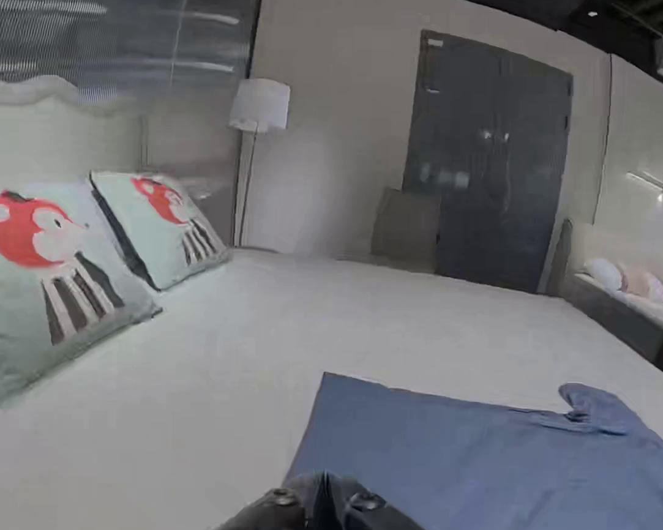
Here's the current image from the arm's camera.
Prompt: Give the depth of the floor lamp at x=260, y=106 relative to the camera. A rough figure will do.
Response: It's roughly 200 centimetres from the lens.

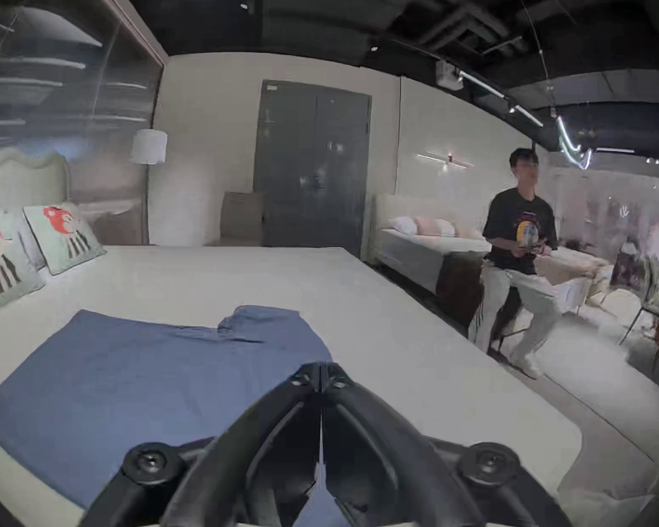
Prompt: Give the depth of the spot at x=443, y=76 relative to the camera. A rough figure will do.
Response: It's roughly 273 centimetres from the lens.

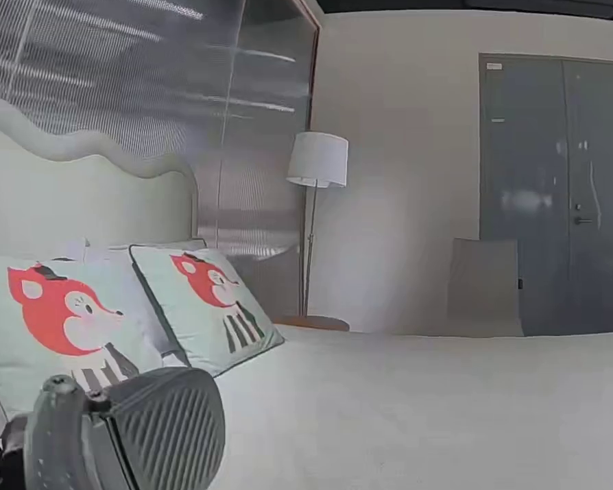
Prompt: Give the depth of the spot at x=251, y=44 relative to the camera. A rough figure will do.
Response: It's roughly 216 centimetres from the lens.

